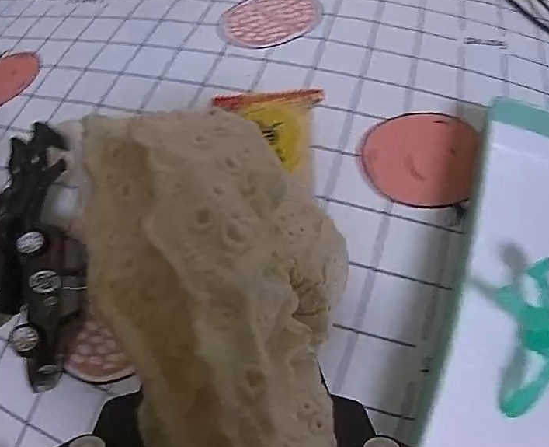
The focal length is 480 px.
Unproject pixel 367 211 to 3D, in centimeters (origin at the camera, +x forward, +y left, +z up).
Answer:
(22.1, -4.4, 0.5)

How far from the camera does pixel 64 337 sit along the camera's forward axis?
17.3cm

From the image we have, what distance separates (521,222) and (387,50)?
13.6 cm

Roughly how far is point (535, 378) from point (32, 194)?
0.241 metres

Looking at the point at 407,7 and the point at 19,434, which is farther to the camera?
the point at 407,7

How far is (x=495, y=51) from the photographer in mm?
276

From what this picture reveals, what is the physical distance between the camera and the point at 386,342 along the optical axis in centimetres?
18.8

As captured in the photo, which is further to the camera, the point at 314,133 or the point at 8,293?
the point at 314,133

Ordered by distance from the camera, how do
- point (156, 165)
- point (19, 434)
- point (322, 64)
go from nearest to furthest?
point (156, 165)
point (19, 434)
point (322, 64)

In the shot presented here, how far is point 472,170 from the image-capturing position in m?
0.229

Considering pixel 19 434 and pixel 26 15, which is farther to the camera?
pixel 26 15

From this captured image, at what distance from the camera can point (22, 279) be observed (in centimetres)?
19.0

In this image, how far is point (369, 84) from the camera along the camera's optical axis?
0.866 ft

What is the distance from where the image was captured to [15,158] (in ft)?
0.740

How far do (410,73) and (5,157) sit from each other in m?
0.249

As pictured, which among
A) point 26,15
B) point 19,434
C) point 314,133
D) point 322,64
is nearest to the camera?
point 19,434

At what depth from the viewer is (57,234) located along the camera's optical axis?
192 millimetres

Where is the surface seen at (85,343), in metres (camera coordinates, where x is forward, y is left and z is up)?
(0.193, 0.082, -0.053)

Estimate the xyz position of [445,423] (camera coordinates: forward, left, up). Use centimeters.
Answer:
(16.6, -6.8, -7.6)

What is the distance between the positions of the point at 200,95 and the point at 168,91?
0.021 m

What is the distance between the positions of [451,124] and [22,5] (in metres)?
0.365

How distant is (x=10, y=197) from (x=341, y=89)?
187 millimetres

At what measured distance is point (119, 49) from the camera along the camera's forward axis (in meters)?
0.299
